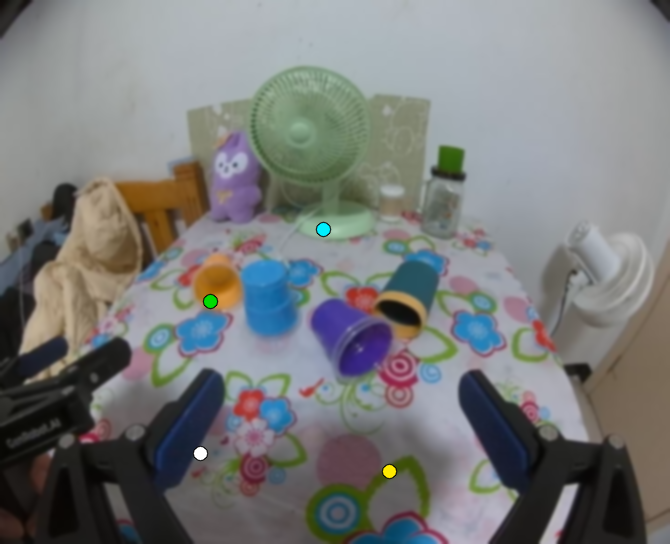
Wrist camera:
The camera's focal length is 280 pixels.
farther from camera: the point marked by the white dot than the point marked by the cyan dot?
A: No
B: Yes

A: No

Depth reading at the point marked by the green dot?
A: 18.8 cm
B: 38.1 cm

B: 38.1 cm

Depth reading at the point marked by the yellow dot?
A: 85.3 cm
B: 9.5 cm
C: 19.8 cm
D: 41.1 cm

C: 19.8 cm

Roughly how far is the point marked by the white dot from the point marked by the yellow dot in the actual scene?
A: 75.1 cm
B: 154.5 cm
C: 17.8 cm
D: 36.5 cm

C: 17.8 cm

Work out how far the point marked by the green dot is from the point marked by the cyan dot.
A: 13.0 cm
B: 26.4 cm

B: 26.4 cm

